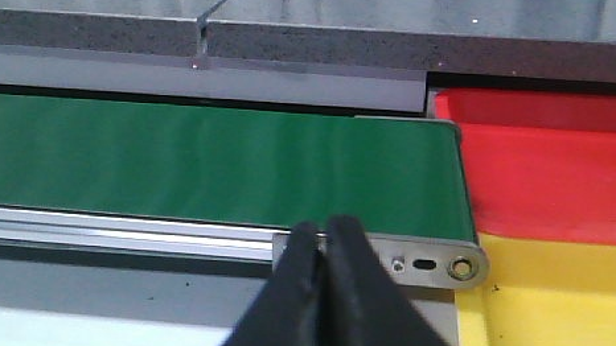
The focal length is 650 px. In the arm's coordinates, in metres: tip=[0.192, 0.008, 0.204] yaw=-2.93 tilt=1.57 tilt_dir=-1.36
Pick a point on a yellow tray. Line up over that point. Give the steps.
Yellow tray: at (596, 333)
Where the gripper would land: below the image
Error right in the image: about 0.149 m
Error up in the image: about 0.206 m
Image right, in the arm's axes = (cos(yaw), sin(yaw)) = (cos(-2.93), sin(-2.93)) = (-0.978, -0.210)
Image up, in the arm's axes = (-sin(yaw), cos(yaw)) = (0.210, -0.978)
Move = error right * image right + error up * image up = 0.149 * (-0.978, -0.210) + 0.206 * (0.210, -0.978) = (-0.102, -0.233) m
Goal = tip + move = (0.192, 0.008) + (-0.102, -0.233) = (0.090, -0.225) m
Length of the move = sqrt((-0.102)^2 + (-0.233)^2) = 0.254 m
Already lined up (within 0.02 m)? 0.254 >= 0.02, so no
